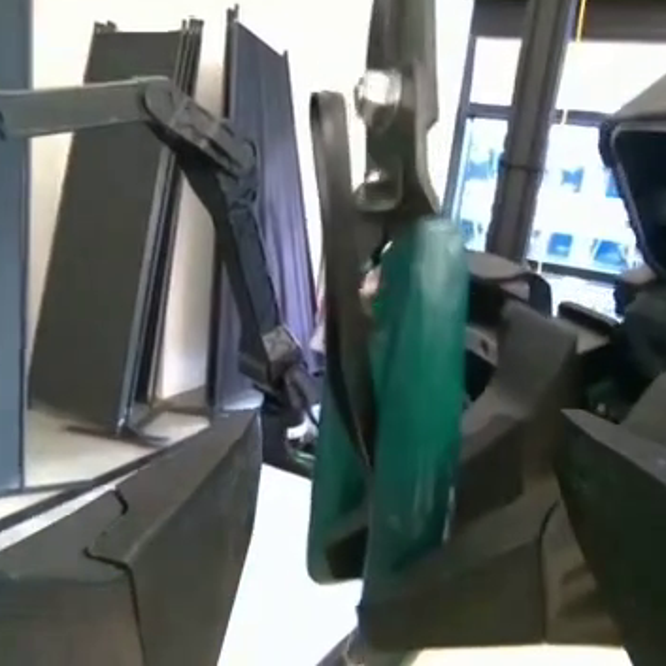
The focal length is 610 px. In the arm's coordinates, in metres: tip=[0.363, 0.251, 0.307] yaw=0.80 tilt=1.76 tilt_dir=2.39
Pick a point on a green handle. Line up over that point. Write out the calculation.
Green handle: pixel (397, 402)
Where the gripper would land: (394, 611)
Offset right in the image ≈ -0.003 m
Offset up in the image ≈ 0.012 m
Image right, in the arm's axes = (cos(yaw), sin(yaw)) = (cos(0.80), sin(0.80)) = (0.697, 0.717)
Image up, in the arm's axes = (-sin(yaw), cos(yaw)) = (-0.717, 0.697)
Move = offset right × image right + offset up × image up = -0.003 × (0.697, 0.717) + 0.012 × (-0.717, 0.697) = (-0.011, 0.006) m
Goal = tip + move = (0.363, 0.251) + (-0.011, 0.006) = (0.352, 0.257) m
Distance to move = √((-0.011)² + 0.006²) = 0.013 m
Already lined up (within 0.02 m)? 0.013 < 0.02, so yes
